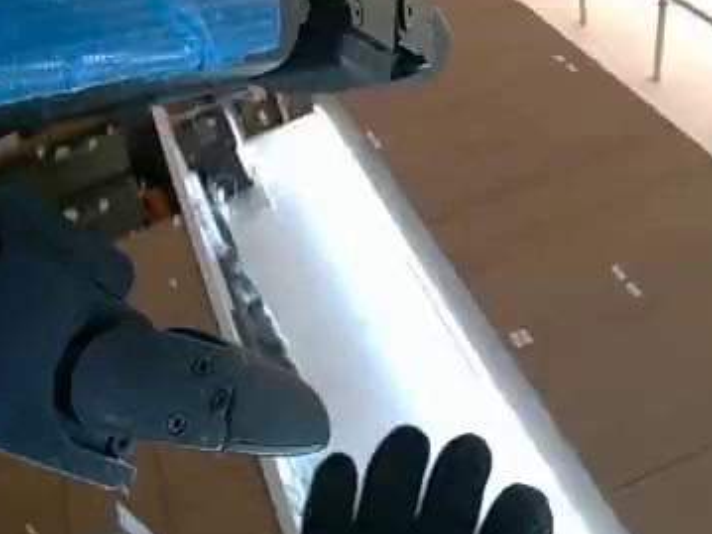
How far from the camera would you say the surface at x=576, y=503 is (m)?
2.2 m.
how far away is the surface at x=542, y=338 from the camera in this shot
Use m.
2.5 m.
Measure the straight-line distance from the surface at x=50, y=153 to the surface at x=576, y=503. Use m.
2.4 m.
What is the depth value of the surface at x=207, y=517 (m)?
2.0 m.
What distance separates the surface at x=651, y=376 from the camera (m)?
2.3 m.
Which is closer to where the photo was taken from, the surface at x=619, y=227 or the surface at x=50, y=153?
The surface at x=619, y=227.
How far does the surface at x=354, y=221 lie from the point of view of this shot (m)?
3.1 m.
